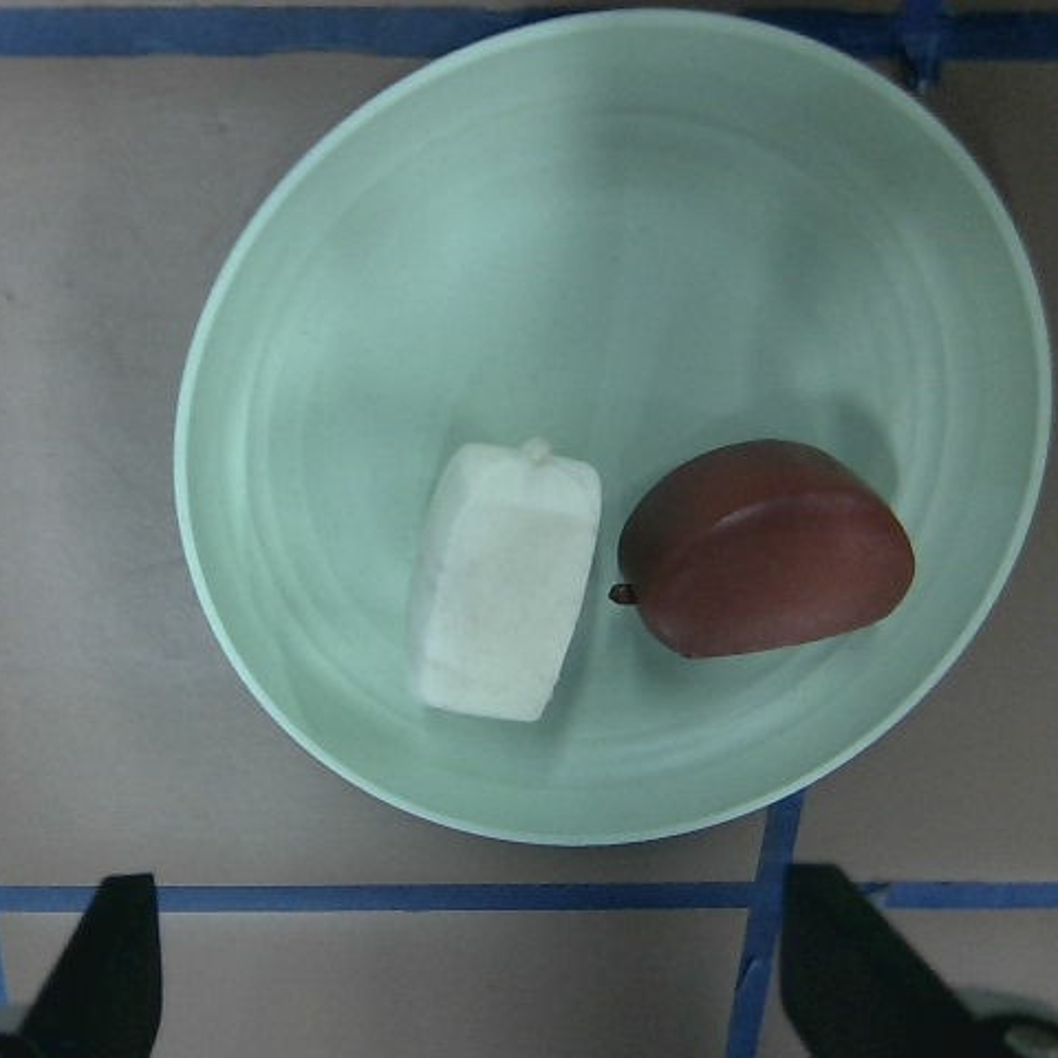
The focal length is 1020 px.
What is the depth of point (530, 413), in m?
0.252
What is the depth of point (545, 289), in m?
0.241
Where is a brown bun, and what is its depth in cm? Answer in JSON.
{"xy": [768, 549], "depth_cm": 22.7}
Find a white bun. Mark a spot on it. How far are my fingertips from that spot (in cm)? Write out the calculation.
Where the fingertips would meet: at (462, 899), depth ≈ 16.0 cm
White bun: at (508, 578), depth ≈ 22.2 cm
Forward = object depth − fingertip depth = 22.2 − 16.0 = 6.2 cm
Right of the fingertips ≈ 1.5 cm
Down from the fingertips ≈ -4.8 cm
Distance = √(forward² + right² + down²) = √(6.2² + 1.5² + (-4.8)²) = 8.0 cm
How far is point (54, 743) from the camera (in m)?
0.290
